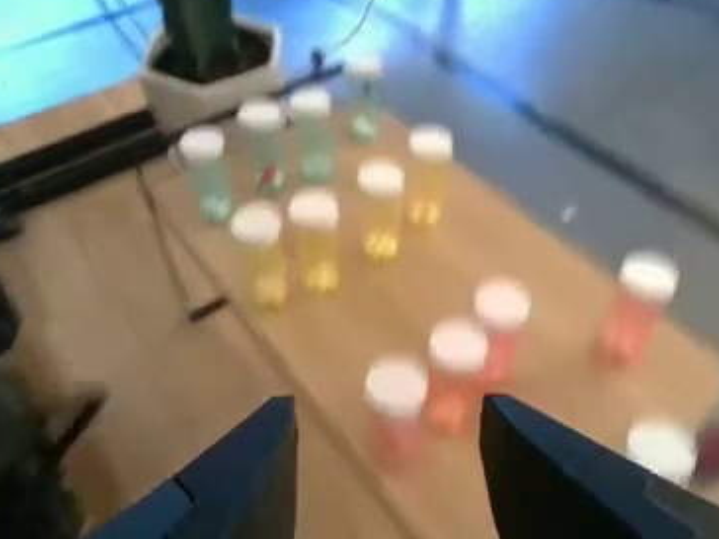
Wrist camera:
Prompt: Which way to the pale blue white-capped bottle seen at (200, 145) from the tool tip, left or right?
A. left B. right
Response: A

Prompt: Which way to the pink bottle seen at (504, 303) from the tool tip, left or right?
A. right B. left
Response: A

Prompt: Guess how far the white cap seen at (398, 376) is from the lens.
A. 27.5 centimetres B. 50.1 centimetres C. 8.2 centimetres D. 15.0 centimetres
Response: A

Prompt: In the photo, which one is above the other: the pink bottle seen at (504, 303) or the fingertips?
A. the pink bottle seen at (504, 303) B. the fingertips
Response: A

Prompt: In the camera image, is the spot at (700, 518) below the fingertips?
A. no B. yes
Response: B

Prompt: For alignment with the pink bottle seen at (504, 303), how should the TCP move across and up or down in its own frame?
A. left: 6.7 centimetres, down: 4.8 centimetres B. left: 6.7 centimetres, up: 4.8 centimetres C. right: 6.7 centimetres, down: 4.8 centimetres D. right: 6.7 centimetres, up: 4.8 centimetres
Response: C

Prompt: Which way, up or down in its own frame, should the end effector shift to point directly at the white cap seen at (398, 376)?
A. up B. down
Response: B

